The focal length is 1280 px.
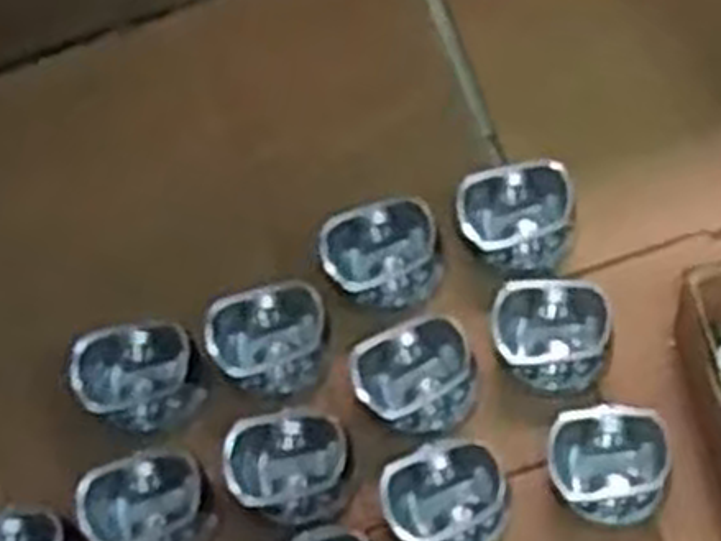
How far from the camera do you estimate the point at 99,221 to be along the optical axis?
0.981 metres

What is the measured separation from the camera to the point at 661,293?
0.843m

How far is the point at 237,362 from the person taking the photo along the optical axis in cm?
87.3

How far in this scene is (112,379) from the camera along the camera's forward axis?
2.841 ft

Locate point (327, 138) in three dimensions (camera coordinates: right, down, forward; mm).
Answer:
(-23, -100, 994)

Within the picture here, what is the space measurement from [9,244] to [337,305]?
0.263 metres

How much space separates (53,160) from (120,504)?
28.0cm

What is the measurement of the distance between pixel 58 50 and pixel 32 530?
1.178 ft

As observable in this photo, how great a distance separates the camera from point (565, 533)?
803mm

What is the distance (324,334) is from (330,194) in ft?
0.513

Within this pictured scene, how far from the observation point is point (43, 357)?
95.5 cm

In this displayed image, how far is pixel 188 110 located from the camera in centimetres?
99.6

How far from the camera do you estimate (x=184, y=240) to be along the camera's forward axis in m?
0.984

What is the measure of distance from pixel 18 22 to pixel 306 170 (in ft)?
0.736

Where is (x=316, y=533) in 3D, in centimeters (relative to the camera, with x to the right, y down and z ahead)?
(-2.6, 16.3, 80.1)

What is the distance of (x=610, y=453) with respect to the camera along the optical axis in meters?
0.802

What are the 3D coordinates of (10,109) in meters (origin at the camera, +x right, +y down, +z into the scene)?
(-0.254, -0.118, 0.991)
